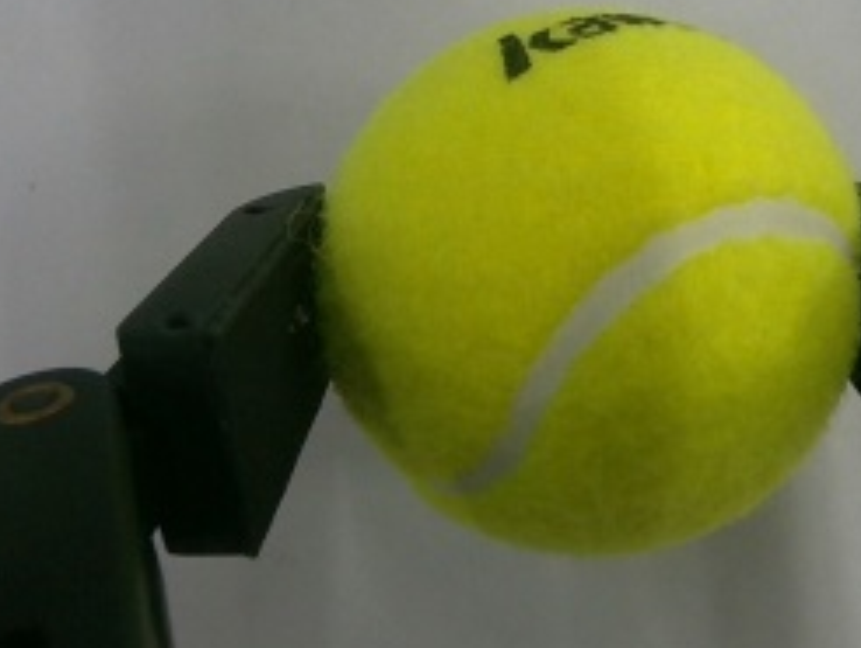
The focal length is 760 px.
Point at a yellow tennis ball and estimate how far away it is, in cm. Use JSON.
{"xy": [589, 243], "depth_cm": 6.1}
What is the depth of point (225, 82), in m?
0.14
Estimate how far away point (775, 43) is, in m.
0.13
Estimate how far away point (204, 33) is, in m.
0.14
